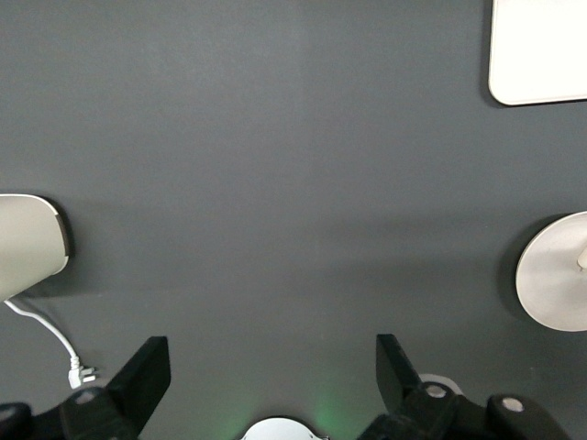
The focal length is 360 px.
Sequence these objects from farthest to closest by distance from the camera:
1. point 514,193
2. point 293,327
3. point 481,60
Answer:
point 293,327 > point 514,193 > point 481,60

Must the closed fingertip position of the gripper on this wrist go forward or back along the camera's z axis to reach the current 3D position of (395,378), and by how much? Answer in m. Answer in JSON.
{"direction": "back", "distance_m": 0.045}

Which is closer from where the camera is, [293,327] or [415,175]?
[415,175]

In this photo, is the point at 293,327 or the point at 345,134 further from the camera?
the point at 293,327

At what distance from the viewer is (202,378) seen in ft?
2.128

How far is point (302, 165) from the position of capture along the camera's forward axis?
0.535 meters

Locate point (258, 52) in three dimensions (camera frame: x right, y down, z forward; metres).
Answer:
(-0.054, -0.240, 0.496)

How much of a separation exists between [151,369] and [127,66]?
19.92 inches

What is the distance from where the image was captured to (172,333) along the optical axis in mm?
626

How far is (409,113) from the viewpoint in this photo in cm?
50.8

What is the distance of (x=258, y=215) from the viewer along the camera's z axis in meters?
0.560

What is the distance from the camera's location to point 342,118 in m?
0.514

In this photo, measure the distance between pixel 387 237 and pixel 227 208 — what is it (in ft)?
0.841

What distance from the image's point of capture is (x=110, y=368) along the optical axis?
65.2 centimetres

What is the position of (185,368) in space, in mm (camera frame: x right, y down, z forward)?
(-202, 265, 645)

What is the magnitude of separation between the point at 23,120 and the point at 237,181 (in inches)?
13.29

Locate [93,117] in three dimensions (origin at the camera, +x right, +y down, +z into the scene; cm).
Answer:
(-30.6, -16.0, 53.0)

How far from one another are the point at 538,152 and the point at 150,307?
663 mm

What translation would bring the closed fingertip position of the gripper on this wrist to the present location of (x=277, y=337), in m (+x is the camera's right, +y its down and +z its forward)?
(-0.023, 0.136, 0.453)

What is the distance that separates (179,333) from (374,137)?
1.527ft

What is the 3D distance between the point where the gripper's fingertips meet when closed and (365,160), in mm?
412

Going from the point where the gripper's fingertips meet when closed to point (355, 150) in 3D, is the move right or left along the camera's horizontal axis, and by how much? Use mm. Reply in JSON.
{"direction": "right", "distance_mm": 98}

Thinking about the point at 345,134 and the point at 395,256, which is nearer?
the point at 345,134

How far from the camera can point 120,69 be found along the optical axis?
1.673ft

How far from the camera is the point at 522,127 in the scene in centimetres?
50.6

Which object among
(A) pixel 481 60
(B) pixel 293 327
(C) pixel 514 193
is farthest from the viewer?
(B) pixel 293 327

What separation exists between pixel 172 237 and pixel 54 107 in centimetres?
26.0
